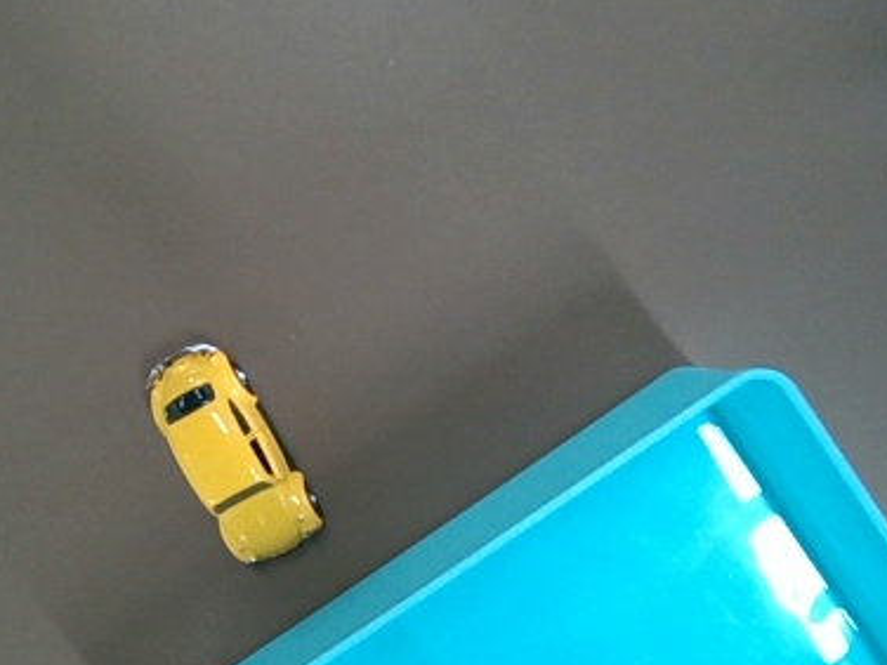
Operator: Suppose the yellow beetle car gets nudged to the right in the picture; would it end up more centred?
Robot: yes
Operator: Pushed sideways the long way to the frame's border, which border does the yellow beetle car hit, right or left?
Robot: right
